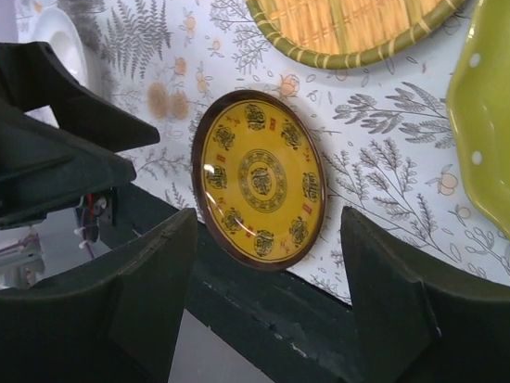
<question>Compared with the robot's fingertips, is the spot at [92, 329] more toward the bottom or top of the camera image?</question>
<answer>Bottom.</answer>
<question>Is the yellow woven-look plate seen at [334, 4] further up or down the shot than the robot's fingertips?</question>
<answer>Up.</answer>
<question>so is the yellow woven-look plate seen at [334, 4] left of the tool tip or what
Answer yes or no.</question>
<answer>No.</answer>
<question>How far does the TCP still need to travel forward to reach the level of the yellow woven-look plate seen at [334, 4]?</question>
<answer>14.9 cm.</answer>
